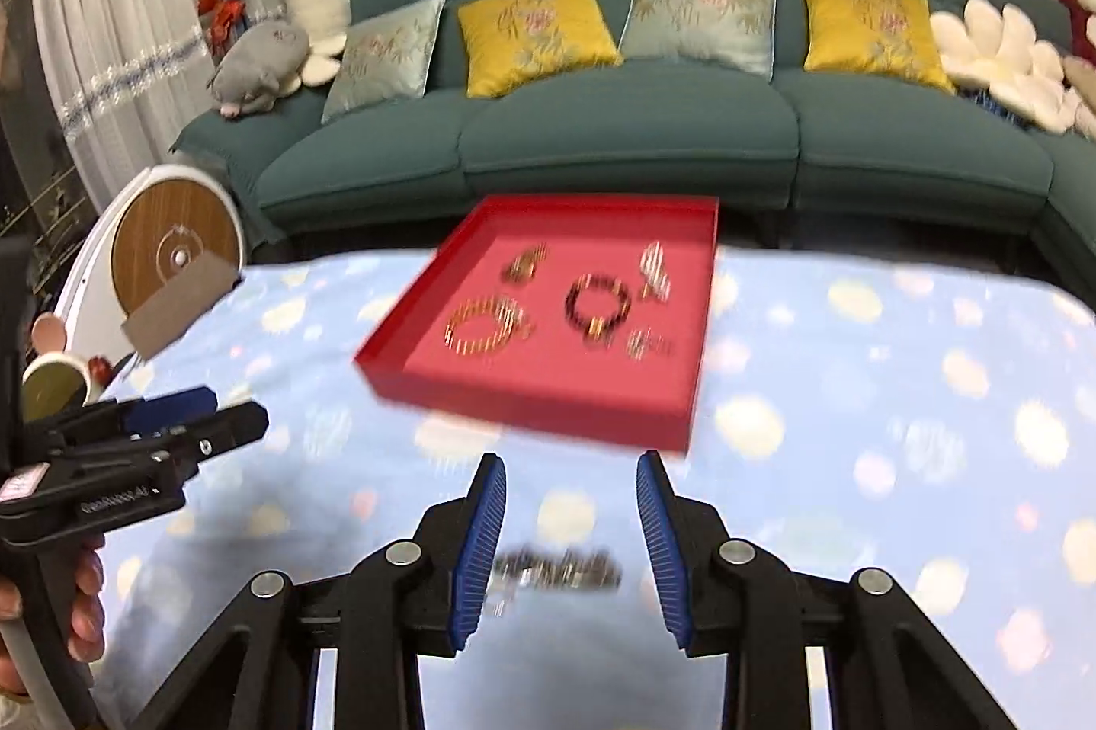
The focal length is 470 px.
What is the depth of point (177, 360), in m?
0.448
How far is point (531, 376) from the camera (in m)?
0.349
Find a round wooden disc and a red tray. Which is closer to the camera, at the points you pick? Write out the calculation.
Round wooden disc: at (173, 243), depth ≈ 90.4 cm
Red tray: at (539, 407), depth ≈ 28.0 cm
Comparison: 28.0 < 90.4
Closer to the camera: red tray
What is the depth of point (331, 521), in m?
0.275
